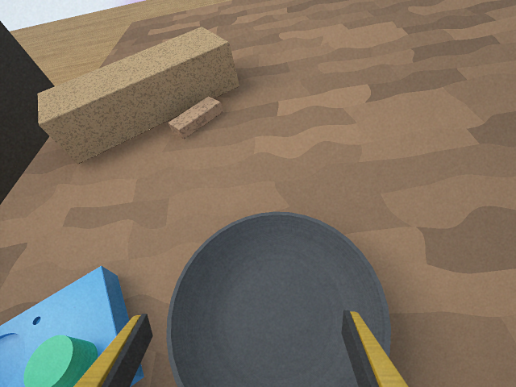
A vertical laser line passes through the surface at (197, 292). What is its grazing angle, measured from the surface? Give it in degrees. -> about 50 degrees
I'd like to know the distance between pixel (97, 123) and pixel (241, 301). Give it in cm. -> about 28.0cm
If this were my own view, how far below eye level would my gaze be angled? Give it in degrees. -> about 51 degrees
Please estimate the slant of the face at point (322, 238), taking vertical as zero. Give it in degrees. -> about 42 degrees
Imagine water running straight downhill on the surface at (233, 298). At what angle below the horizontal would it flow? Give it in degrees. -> about 0 degrees
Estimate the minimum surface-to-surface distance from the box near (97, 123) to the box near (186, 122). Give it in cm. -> about 1.5cm
